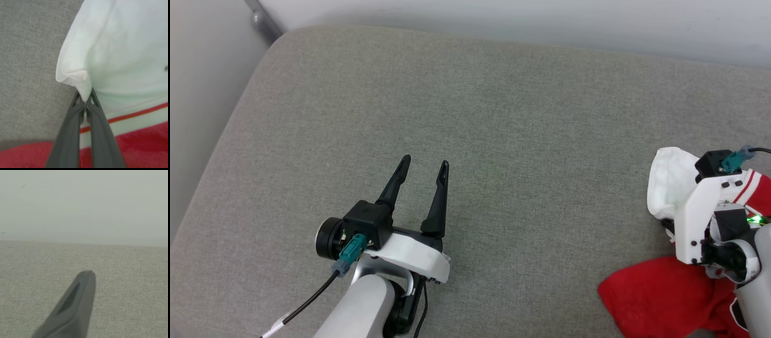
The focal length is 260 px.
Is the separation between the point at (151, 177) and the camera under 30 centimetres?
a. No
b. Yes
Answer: a
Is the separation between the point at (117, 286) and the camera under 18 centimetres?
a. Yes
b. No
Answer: b
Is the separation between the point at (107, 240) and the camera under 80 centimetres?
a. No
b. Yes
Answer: b
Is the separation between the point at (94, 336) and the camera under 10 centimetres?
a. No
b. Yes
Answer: a
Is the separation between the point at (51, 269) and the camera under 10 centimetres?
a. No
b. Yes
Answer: a
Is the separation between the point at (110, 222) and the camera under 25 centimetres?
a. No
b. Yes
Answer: a
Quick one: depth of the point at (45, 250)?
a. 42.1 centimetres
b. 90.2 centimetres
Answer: a
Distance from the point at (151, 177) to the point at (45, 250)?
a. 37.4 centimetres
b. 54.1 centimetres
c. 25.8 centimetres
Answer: c
